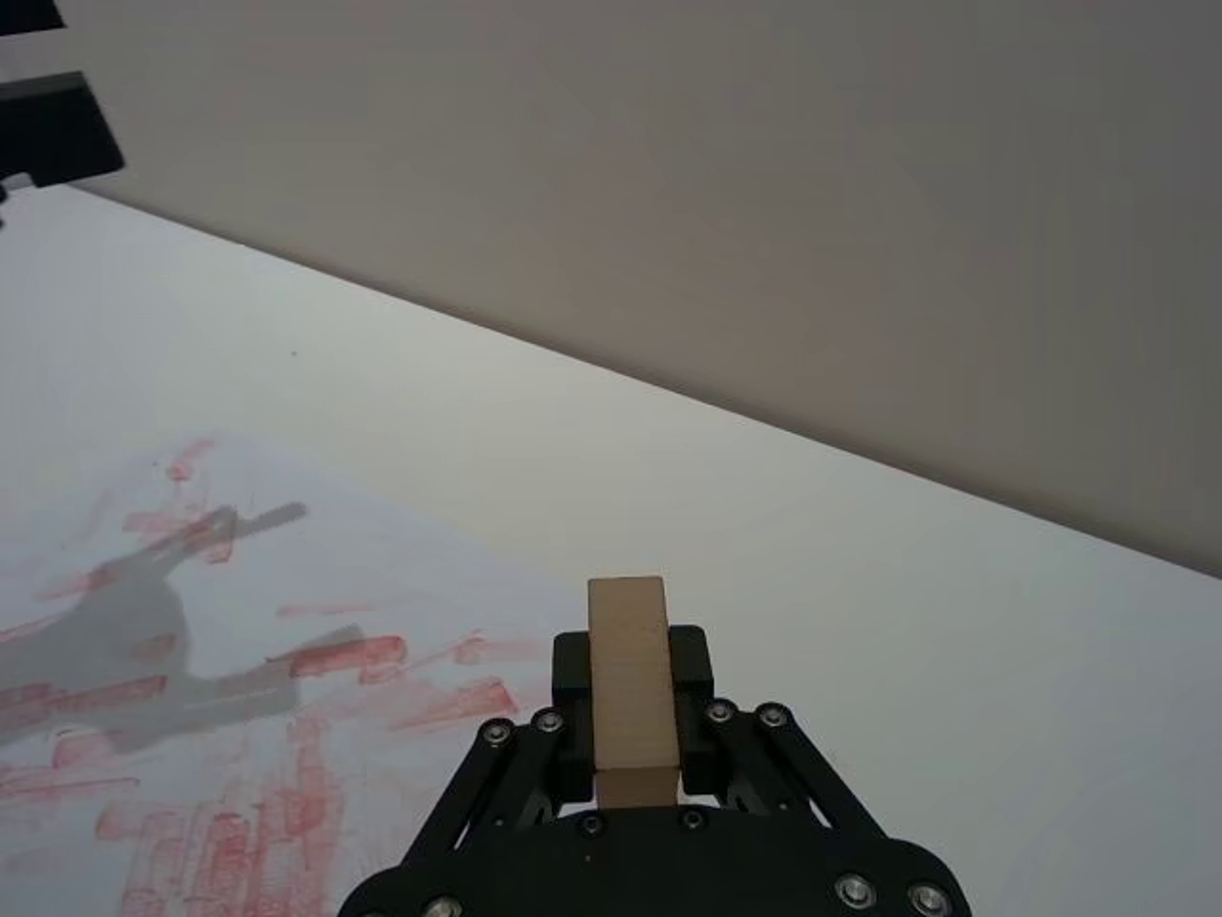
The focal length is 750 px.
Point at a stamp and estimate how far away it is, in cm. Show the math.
Location: (634, 692)
Opposite edges: (593, 693), (673, 689)
Apparent size = √((673 − 593)² + (693 − 689)²) = 80 px
Real size ≈ 1.6 cm
Depth = focal length × real size / apparent size = 750 × 1.6 / 80 = 15.0 cm
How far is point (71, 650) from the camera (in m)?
0.282
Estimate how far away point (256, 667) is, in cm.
27.7
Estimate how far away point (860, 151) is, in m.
0.303
